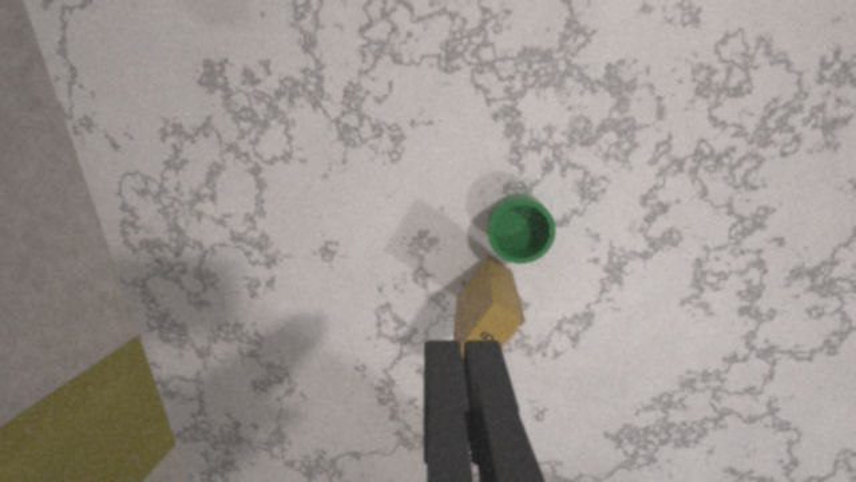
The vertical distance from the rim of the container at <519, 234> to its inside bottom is 2.0 cm.
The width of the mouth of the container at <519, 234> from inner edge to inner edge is 3.7 cm.
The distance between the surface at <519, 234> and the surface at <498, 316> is 8.1 cm.
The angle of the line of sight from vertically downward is 18°.
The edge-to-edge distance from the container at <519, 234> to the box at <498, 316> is 1.0 cm.
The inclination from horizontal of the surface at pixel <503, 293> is 90°.
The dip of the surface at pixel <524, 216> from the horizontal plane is 0°.
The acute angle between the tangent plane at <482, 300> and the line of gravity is 0°.
